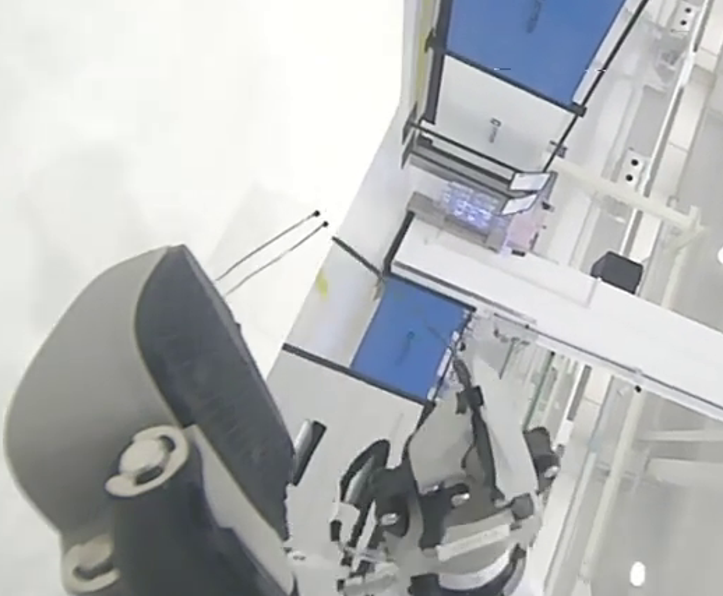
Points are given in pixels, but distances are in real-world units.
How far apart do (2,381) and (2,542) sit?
12.0 cm

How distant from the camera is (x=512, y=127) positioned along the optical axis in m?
3.706

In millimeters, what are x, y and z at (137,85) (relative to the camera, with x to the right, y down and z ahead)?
(-98, -97, 315)

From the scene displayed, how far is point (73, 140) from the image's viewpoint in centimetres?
29.2

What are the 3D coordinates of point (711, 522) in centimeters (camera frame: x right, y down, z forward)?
(242.2, 159.8, 406.9)

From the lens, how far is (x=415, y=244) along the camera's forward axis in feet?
14.850

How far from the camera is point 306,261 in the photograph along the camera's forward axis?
0.765 metres

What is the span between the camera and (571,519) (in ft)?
17.677

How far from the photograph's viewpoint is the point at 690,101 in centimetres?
512.8

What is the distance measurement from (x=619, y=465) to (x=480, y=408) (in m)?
5.473

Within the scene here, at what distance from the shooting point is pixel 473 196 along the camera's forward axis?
452.3 centimetres

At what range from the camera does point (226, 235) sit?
51.0 cm

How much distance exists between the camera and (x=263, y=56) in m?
0.415

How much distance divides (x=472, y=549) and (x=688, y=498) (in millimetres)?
4908

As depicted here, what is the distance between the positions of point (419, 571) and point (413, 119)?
402.2 cm

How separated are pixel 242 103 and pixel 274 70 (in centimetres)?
3.8

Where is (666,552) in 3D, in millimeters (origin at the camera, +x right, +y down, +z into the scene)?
(2283, 1940, 4487)

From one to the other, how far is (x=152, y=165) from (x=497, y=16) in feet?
9.574
